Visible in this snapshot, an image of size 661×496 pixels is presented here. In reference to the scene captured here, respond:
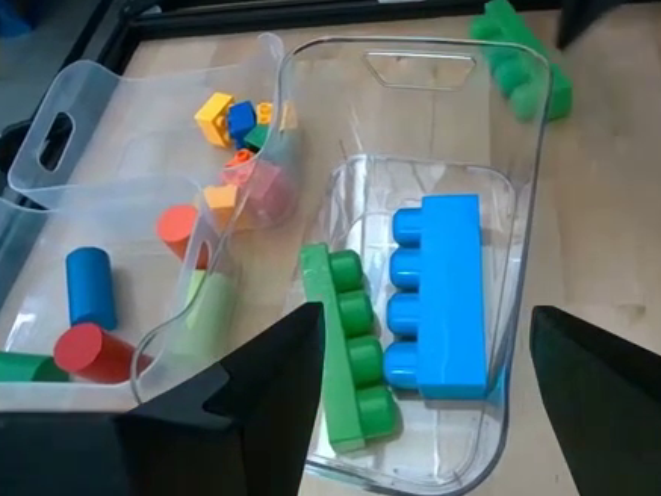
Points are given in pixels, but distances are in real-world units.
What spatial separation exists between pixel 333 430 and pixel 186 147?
0.30m

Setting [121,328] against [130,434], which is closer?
[130,434]

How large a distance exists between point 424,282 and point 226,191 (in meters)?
0.17

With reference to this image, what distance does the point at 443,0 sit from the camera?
1.506 feet

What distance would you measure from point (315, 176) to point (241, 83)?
15.2cm

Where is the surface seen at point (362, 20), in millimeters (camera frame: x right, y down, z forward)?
(33, -232, 494)

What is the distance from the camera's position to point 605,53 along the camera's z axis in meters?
0.41

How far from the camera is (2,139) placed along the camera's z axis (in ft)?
1.52

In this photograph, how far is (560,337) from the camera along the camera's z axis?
0.09 metres

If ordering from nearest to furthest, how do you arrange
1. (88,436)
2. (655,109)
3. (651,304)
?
1. (88,436)
2. (651,304)
3. (655,109)

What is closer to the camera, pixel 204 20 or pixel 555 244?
pixel 555 244

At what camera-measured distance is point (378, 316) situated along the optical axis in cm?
32.9

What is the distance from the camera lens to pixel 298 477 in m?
0.09

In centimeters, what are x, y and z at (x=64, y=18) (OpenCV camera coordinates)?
(-122.8, -106.4, 235.4)

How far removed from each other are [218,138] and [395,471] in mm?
301

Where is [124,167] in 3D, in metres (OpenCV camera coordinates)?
(-0.188, -0.075, 0.466)

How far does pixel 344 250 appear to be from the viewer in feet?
1.08

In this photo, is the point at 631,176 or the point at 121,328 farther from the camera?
the point at 121,328

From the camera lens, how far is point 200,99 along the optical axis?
493mm

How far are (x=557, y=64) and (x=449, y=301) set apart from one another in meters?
0.26

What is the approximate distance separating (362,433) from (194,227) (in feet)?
0.53

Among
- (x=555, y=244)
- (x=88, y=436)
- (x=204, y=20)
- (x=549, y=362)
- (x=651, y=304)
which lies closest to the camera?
(x=88, y=436)

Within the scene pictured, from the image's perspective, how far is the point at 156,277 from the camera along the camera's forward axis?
39.4 centimetres
